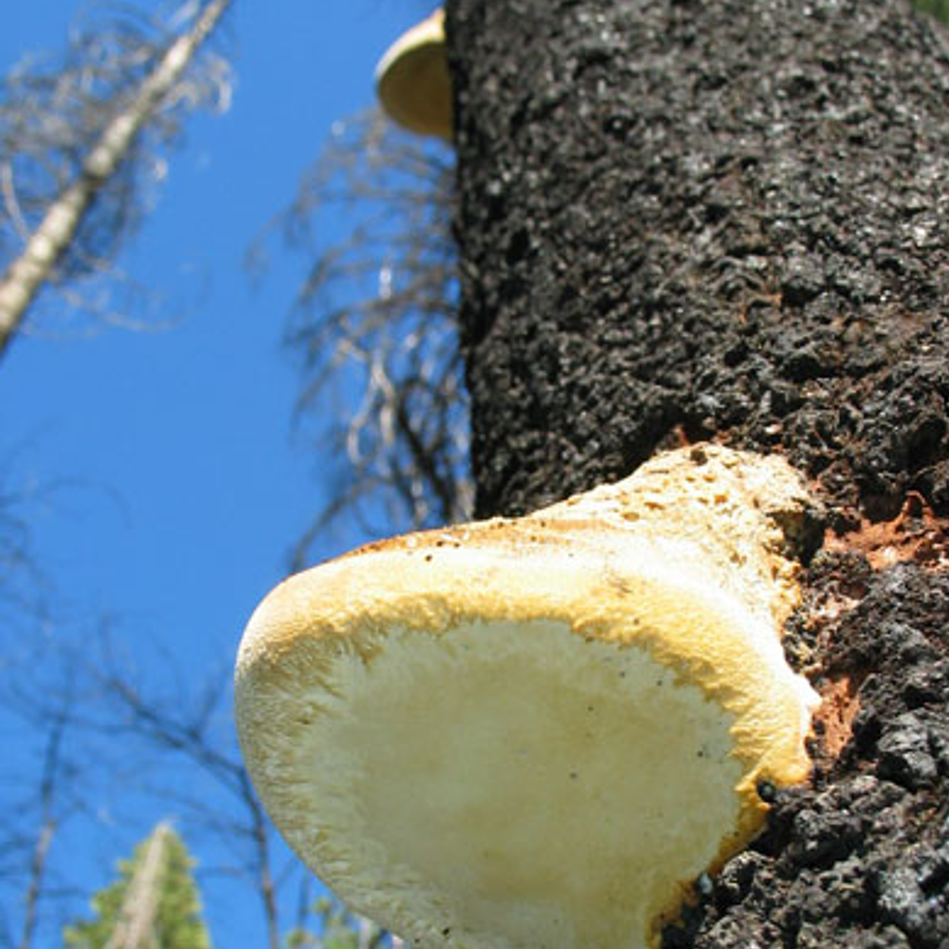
What depth would a depth sensor at the camera report for the fungus cap at pixel (540, 720) (inches)? Answer: 11.7 in
